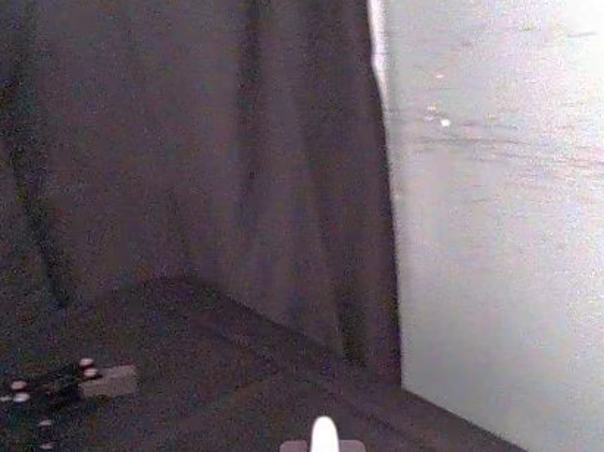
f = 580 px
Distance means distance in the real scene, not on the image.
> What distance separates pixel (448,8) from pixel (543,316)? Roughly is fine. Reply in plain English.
Around 405 mm.
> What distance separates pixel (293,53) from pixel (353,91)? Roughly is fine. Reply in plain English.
Around 98 mm.
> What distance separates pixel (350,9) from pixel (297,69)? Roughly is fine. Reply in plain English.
Around 105 mm.
